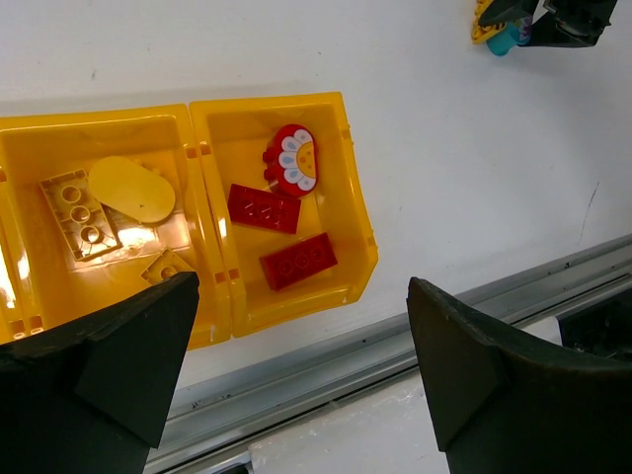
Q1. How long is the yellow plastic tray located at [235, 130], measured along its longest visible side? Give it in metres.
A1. Around 0.175 m.

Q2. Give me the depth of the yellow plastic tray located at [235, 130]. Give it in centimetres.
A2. Around 31.5 cm.

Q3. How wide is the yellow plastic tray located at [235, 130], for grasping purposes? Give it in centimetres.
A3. Around 11.4 cm.

